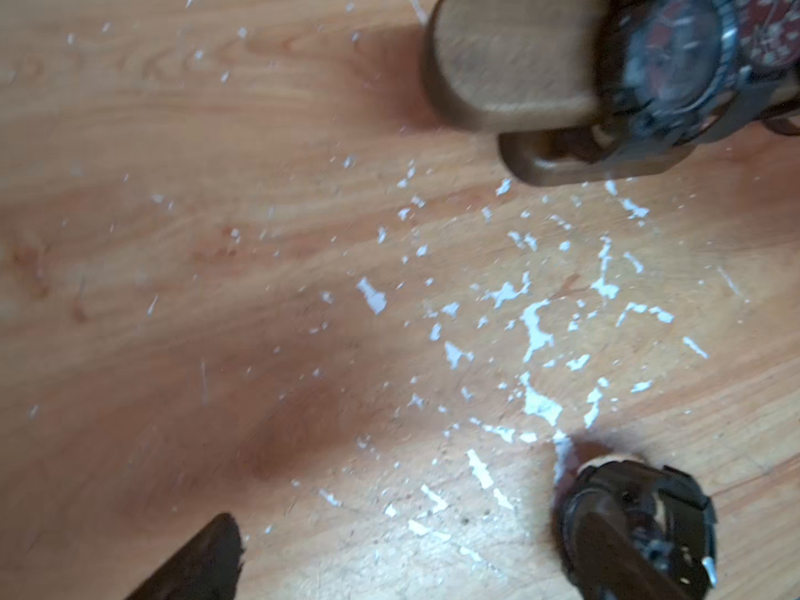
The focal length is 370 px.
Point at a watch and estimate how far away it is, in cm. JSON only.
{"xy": [668, 42], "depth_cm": 13.6}
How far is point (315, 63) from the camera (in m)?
0.215
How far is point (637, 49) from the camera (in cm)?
13.5
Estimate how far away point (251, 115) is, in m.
0.205
